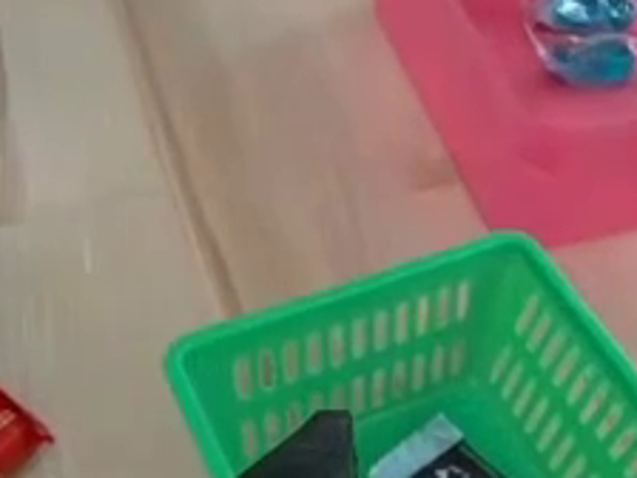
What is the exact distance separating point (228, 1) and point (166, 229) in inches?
5.60

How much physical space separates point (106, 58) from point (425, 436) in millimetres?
220

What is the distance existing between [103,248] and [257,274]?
5.4 centimetres

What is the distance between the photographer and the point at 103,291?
32.2 centimetres

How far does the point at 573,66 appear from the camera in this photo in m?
0.402

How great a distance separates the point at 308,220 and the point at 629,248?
4.88 inches

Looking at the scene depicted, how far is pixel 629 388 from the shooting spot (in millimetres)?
238

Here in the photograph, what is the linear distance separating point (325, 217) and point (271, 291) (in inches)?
1.63

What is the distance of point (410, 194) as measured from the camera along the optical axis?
1.185 feet

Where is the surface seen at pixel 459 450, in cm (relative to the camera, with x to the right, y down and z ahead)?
(4.3, 6.4, 27.4)

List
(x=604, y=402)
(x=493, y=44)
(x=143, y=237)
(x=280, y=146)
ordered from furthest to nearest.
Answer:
(x=493, y=44), (x=280, y=146), (x=143, y=237), (x=604, y=402)

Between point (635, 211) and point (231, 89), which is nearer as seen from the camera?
point (635, 211)

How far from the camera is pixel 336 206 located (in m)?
0.355

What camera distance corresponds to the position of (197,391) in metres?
0.238

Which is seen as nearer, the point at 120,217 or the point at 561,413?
the point at 561,413

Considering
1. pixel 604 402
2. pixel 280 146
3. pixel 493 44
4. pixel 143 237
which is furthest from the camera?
pixel 493 44

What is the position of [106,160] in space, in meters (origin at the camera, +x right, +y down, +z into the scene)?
(-0.078, -0.029, 0.364)

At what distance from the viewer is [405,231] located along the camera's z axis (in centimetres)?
34.8

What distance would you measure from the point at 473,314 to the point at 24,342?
0.467ft

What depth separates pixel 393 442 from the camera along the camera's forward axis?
11.17 inches

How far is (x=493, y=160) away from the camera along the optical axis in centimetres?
33.1

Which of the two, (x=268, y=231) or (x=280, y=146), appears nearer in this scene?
(x=268, y=231)

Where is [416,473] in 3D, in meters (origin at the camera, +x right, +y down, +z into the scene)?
(0.029, 0.069, 0.269)
